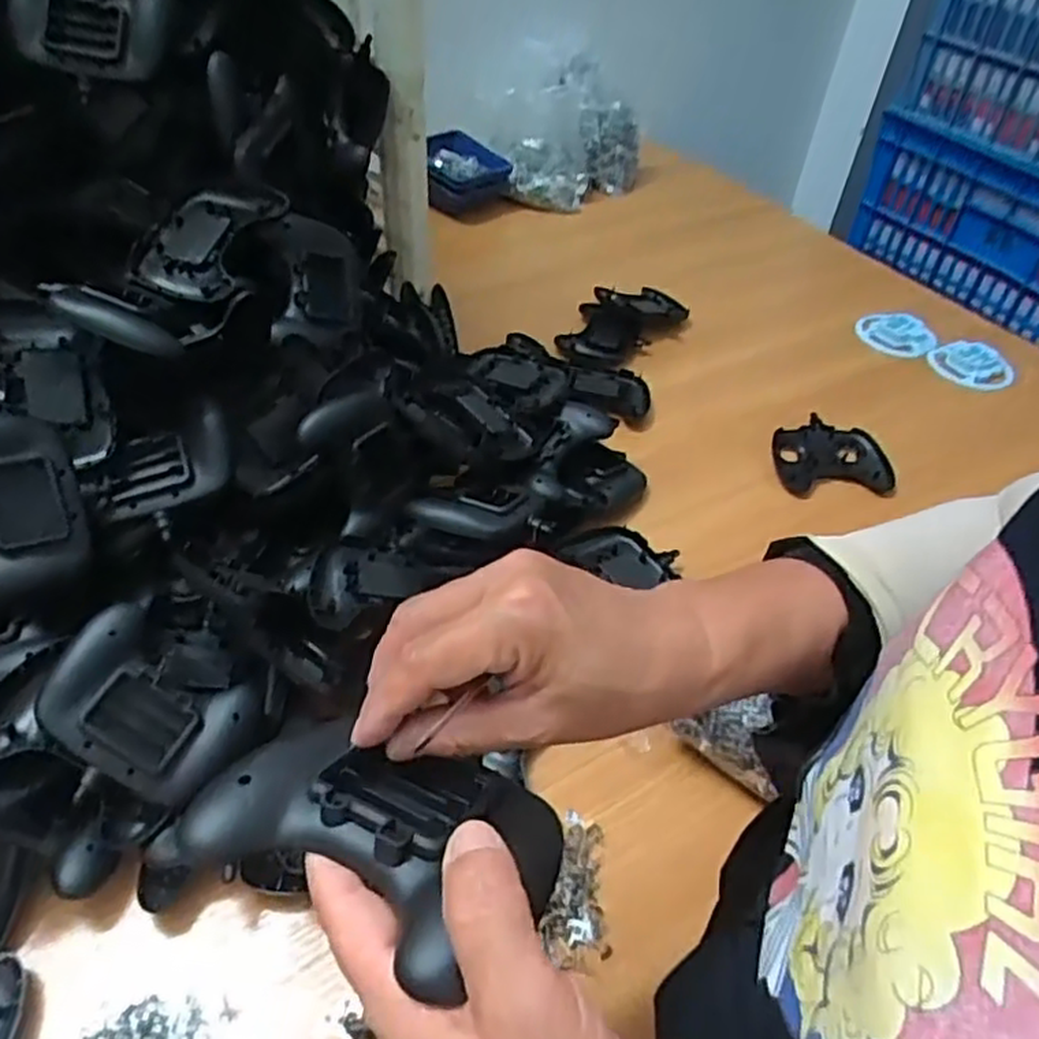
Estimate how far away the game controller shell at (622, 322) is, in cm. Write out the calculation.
Edge pixels: (562, 355), (663, 292)
True size: about 15.8 cm
Size in pixels = sqrt((663 - 562)^2 + (355 - 292)^2) = 119 px
Focal length: about 790 px
Depth = focal length * true size / size in pixels = 790 * 15.8 / 119 = 104.9 cm
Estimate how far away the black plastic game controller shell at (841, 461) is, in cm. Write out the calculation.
Edge pixels: (771, 455), (886, 455)
True size: about 12.6 cm
Size in pixels = 886 - 771 = 115 px
Depth = focal length * true size / size in pixels = 790 * 12.6 / 115 = 86.6 cm
